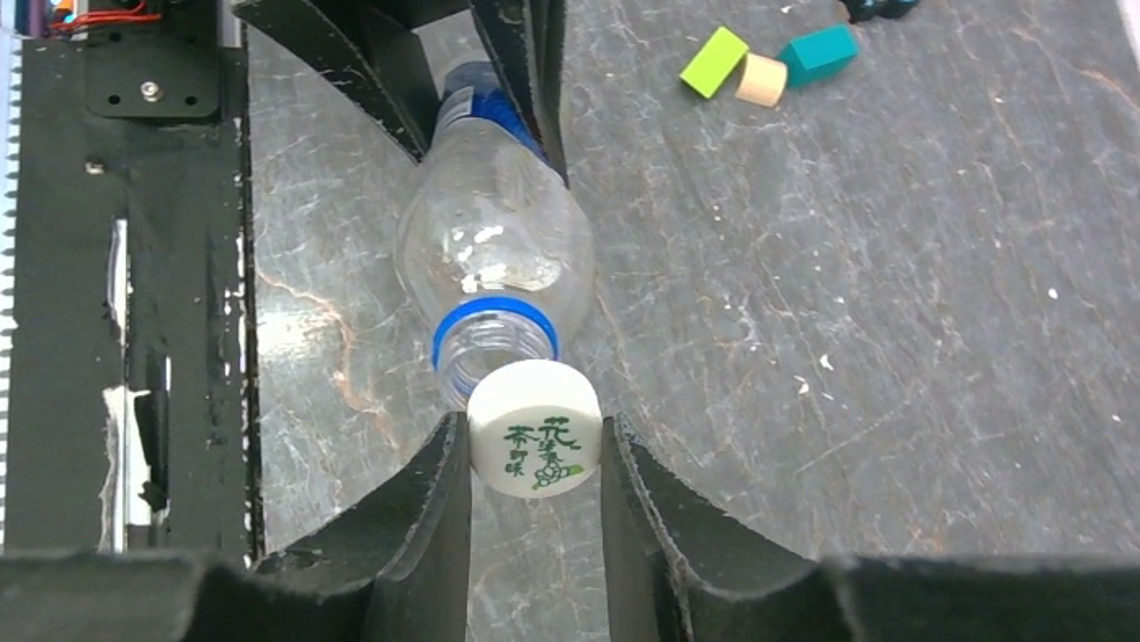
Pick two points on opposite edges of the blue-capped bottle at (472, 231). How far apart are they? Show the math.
True size ≈ 5.5 cm
Edge pixels: (398, 258), (570, 196)
Size in the image = √((570 − 398)² + (258 − 196)²) = 183 px
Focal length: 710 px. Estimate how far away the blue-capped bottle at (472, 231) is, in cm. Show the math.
Depth = focal length × true size / size in the image = 710 × 5.5 / 183 = 21.3 cm
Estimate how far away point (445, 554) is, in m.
0.09
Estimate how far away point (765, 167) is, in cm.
48.5
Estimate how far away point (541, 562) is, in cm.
39.5
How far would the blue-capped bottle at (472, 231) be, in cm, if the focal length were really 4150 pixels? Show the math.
Depth = focal length × true size / size in the image = 4150 × 5.5 / 183 = 124.7 cm
